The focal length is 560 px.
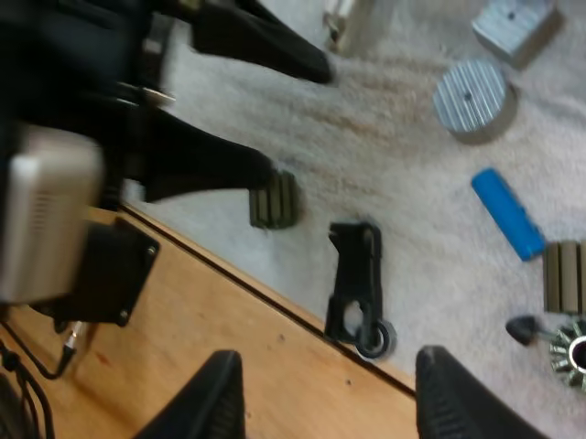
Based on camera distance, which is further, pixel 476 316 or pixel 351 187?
pixel 351 187

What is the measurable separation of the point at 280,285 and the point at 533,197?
209mm

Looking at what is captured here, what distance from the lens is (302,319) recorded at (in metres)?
0.454

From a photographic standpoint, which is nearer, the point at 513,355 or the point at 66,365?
the point at 513,355

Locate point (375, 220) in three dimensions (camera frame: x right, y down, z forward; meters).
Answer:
(0.059, -0.006, 0.432)

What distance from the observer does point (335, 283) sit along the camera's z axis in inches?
16.83

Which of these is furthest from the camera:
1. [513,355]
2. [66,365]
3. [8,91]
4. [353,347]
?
[66,365]

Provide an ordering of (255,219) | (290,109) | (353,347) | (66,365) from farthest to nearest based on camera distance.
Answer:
(66,365)
(290,109)
(255,219)
(353,347)

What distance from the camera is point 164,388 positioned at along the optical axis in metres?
0.523

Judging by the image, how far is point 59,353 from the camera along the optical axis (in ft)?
2.030

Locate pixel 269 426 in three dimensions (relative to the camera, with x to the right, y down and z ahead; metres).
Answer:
(-0.024, 0.160, 0.451)

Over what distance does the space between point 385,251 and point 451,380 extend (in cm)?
33.6

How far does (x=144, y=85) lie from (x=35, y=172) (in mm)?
66

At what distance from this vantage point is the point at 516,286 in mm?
367

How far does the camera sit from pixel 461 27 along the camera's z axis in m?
0.422

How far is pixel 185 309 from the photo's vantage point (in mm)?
526

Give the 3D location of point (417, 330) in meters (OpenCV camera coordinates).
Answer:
(0.083, 0.073, 0.398)

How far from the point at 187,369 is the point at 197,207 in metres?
0.152

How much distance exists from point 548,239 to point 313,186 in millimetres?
189

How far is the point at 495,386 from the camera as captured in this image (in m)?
0.363

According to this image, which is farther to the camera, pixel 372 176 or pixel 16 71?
pixel 372 176

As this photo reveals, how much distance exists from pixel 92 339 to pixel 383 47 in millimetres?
414

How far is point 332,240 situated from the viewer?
43.6 cm
